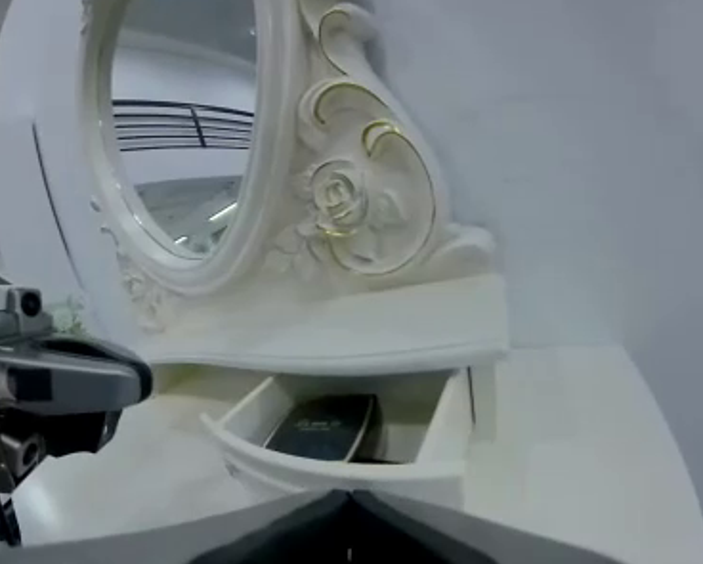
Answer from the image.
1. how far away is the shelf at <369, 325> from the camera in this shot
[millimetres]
209 millimetres
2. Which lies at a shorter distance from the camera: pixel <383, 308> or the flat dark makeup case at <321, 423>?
the flat dark makeup case at <321, 423>
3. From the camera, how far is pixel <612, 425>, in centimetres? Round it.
14 centimetres
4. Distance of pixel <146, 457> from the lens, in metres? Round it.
0.27 metres
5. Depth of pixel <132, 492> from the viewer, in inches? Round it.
8 inches
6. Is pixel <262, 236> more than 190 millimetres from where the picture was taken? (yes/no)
yes
